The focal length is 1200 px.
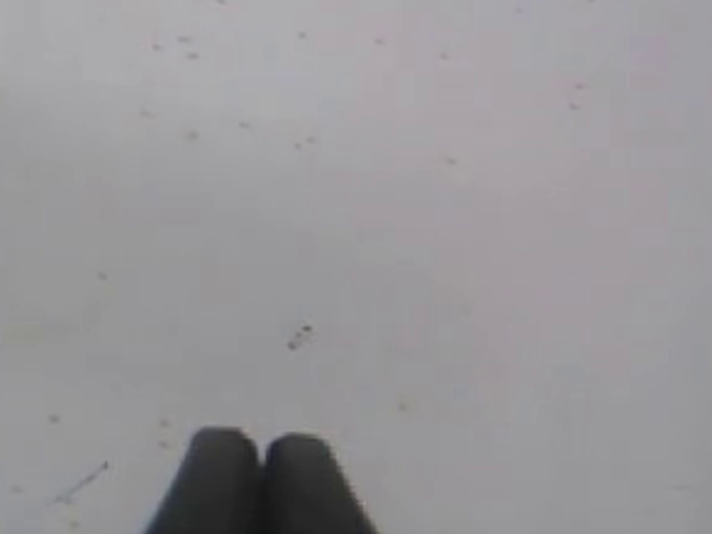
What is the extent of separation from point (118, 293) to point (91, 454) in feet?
0.139

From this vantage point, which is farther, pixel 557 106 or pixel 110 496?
pixel 557 106

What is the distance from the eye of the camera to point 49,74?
327 millimetres

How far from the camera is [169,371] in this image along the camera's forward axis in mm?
307

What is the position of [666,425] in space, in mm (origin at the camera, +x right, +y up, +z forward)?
(80, -41, 318)

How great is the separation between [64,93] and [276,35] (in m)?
0.062

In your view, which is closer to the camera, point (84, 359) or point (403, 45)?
point (84, 359)

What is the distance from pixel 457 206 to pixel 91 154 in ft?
0.329

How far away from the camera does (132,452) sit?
30.1 centimetres

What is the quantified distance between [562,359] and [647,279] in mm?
33

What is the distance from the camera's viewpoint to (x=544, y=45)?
346mm

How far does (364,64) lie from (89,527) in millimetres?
146

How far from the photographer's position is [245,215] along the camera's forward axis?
0.322m

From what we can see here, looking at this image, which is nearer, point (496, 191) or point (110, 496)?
point (110, 496)

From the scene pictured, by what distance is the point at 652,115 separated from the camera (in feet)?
1.126

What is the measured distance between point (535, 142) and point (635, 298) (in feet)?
0.166

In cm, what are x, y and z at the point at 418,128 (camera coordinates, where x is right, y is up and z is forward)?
(1.7, 3.9, 33.5)

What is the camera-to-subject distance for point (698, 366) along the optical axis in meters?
0.324

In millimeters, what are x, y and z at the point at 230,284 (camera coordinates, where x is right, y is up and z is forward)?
(-33, -5, 316)

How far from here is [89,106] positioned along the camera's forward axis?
12.82 inches

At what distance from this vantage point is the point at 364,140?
33.2cm
